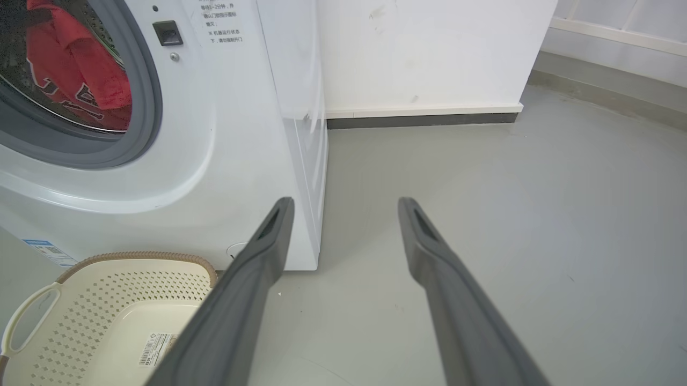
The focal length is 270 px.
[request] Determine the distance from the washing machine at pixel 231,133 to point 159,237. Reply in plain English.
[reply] Straight line: 30.8 cm.
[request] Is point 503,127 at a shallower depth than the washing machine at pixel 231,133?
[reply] No
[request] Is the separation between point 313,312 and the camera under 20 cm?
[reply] No
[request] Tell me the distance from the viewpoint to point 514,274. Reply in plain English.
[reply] About 55.9 cm.
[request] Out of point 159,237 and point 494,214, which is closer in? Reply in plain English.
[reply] Point 159,237, it seems.
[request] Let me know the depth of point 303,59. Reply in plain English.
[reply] The camera is 45.6 cm from point 303,59.
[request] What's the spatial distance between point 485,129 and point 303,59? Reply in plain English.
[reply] Best guess: 77.7 cm.
